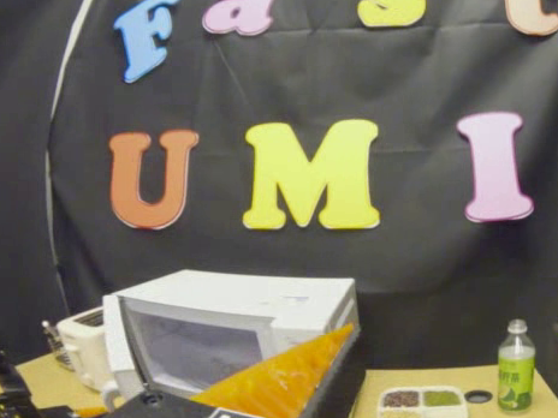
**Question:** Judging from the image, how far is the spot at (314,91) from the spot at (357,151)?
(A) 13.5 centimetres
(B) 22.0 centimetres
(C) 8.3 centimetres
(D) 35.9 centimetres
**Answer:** B

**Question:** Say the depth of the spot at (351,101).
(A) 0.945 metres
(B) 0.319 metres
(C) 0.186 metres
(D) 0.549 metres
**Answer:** A

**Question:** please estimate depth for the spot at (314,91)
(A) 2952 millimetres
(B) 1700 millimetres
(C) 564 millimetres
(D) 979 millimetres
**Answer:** D

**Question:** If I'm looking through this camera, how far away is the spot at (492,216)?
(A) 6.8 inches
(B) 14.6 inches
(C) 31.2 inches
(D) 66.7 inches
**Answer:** C

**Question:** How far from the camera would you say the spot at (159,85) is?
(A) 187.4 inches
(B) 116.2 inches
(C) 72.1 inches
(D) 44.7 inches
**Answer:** D

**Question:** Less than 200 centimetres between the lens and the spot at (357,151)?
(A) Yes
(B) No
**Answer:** A

